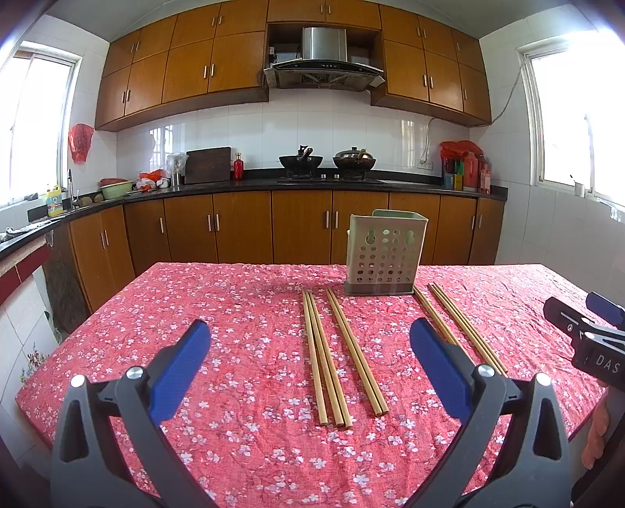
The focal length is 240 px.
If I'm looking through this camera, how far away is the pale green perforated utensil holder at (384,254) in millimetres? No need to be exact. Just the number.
396
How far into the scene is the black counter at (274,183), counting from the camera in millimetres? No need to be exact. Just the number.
1479
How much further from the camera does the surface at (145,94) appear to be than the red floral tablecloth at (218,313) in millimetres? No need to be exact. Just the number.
913
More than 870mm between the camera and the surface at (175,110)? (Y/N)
Y
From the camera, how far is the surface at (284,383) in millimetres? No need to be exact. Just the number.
234
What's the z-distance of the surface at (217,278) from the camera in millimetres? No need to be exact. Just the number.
474
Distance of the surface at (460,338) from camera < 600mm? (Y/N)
Y
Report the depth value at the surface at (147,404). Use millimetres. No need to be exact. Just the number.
54
